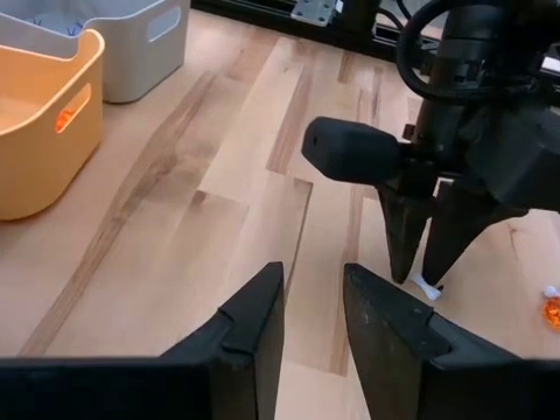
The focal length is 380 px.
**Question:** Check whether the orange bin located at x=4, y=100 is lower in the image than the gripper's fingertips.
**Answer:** no

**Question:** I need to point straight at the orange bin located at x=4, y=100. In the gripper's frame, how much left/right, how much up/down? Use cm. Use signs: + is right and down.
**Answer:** (-24.2, -3.7)

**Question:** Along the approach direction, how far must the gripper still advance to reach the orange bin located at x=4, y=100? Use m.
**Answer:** 0.228

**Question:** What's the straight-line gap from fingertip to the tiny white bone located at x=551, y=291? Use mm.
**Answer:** 263

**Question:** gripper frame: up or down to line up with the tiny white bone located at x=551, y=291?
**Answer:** down

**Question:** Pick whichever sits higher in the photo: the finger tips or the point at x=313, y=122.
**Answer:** the point at x=313, y=122

